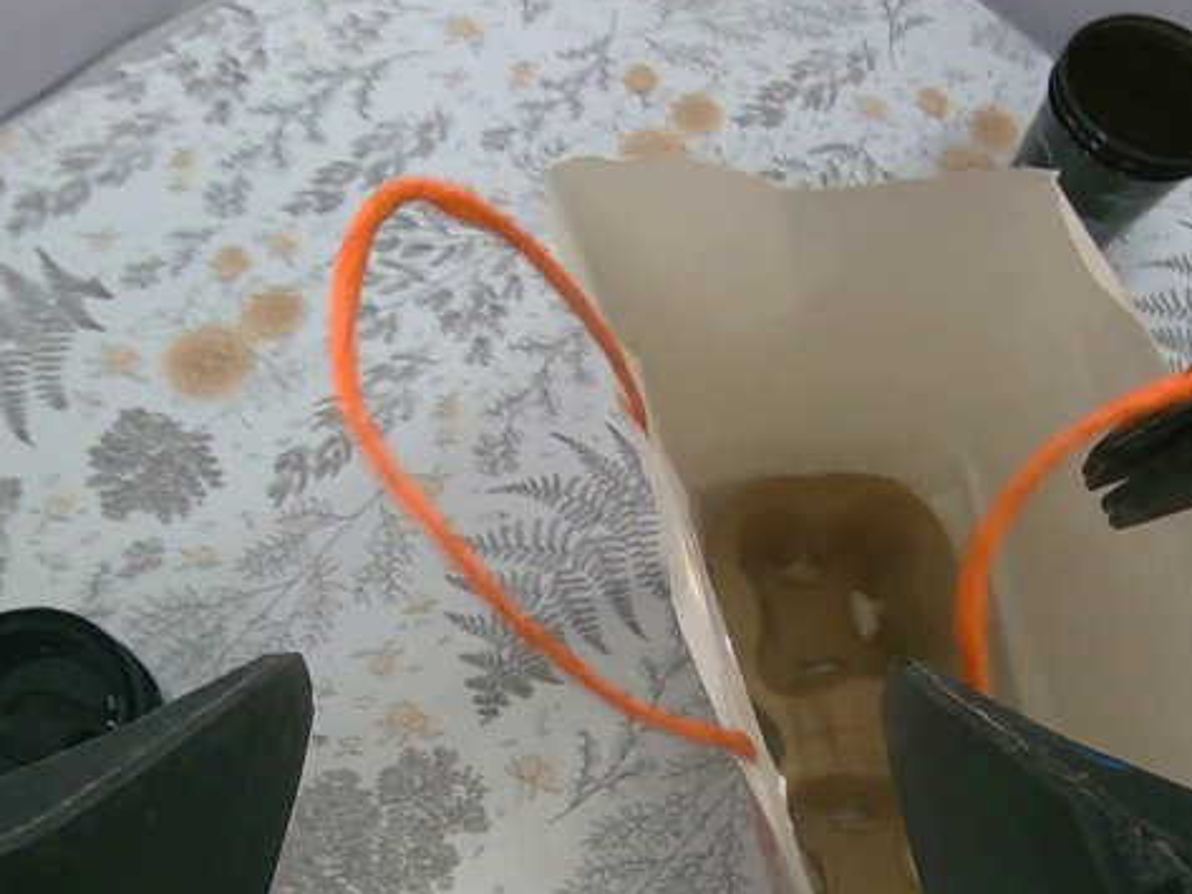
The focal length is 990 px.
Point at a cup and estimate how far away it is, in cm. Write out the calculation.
Location: (1142, 107)
Endpoints: (1060, 56), (1191, 178)
Apparent span = sqrt((1191 - 1060)^2 + (178 - 56)^2) = 179 px
Physical span: about 8.5 cm
Distance = focal length * physical span / apparent span = 990 * 8.5 / 179 = 47.0 cm
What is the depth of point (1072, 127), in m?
0.452
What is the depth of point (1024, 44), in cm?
60.1
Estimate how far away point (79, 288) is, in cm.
48.8
